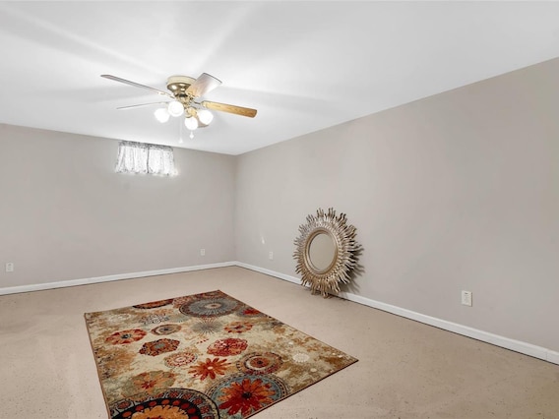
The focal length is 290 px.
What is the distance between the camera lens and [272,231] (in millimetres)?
5088

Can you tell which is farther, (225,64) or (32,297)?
(32,297)

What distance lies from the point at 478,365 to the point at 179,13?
309 cm

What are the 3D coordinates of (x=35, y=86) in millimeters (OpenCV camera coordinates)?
(-2262, -1150, 2820)

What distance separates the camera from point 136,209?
502 cm

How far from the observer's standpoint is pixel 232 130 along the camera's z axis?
4.23 m

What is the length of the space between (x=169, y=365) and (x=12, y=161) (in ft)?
12.6

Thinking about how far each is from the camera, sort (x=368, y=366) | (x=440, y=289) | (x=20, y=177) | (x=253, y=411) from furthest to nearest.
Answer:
1. (x=20, y=177)
2. (x=440, y=289)
3. (x=368, y=366)
4. (x=253, y=411)

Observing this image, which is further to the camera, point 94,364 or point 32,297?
point 32,297

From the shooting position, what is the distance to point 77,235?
452 centimetres

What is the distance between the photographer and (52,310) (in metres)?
3.38

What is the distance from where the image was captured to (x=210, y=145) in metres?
5.18

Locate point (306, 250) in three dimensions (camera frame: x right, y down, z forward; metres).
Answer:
(0.39, 0.58, 4.17)

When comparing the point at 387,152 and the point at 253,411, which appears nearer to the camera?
the point at 253,411

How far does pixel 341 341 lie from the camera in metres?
2.51

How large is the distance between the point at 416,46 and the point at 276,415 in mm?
2547

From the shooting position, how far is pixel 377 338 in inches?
101

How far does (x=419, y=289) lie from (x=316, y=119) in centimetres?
234

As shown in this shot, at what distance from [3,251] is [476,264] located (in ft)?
18.5

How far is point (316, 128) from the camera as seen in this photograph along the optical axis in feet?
13.5

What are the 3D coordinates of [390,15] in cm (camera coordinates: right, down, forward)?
(67, -117, 173)

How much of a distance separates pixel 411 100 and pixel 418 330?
232 centimetres

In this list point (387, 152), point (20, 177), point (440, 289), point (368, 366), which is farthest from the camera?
point (20, 177)
